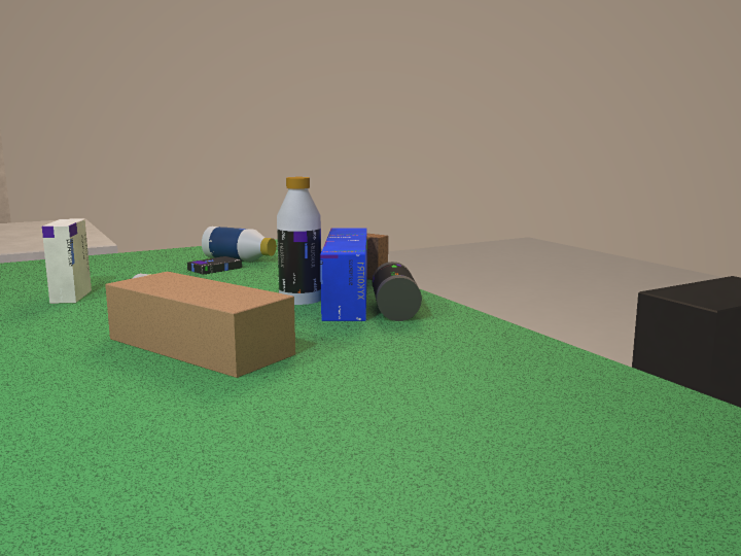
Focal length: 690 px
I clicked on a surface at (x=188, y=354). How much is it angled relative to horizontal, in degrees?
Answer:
90
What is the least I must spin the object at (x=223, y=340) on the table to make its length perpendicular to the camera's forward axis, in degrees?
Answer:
36
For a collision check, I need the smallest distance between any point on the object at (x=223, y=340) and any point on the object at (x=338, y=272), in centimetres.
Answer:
10.9
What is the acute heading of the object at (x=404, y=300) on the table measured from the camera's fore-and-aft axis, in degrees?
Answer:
3
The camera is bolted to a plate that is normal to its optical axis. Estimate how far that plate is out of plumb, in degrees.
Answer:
13
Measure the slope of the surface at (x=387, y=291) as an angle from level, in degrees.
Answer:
89
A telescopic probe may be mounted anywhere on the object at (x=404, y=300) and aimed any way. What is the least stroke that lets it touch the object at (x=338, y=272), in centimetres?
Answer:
0.7
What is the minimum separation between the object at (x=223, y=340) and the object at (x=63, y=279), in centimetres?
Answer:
17.4
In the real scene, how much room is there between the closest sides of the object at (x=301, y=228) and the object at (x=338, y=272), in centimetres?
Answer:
0.7
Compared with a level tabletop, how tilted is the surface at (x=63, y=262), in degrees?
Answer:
90
